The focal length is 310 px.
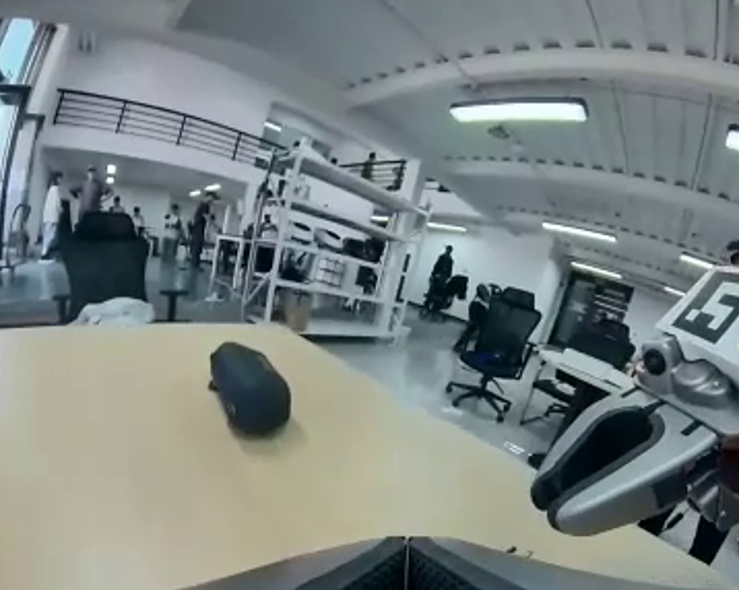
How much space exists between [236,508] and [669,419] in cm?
28.9

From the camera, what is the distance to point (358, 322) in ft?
13.875

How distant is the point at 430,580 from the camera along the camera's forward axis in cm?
6.4

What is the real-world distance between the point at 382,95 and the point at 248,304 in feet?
8.220

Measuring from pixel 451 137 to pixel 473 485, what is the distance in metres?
4.346

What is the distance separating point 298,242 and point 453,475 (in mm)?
3003

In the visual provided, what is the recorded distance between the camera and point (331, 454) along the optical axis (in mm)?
271

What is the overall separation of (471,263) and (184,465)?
5.415m

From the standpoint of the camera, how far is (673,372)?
0.138 meters

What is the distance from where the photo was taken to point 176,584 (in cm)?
10.8

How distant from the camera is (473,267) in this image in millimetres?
5213

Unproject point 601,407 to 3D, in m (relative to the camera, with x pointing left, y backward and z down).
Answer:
(-0.172, -0.183, 0.074)

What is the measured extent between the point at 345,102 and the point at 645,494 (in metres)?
3.997

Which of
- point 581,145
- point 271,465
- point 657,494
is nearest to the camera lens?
point 657,494

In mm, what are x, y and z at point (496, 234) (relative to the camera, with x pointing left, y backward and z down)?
(-2084, -5108, -1087)

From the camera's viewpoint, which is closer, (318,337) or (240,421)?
(240,421)

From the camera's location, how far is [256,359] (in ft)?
1.019

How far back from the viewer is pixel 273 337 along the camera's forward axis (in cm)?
64.3

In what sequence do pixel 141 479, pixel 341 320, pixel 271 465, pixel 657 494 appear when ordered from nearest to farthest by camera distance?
1. pixel 657 494
2. pixel 141 479
3. pixel 271 465
4. pixel 341 320

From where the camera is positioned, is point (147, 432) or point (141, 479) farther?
point (147, 432)

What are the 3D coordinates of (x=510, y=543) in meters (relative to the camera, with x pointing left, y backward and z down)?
(-0.115, -0.183, 0.197)

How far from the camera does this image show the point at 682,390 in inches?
5.03

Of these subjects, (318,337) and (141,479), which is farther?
(318,337)
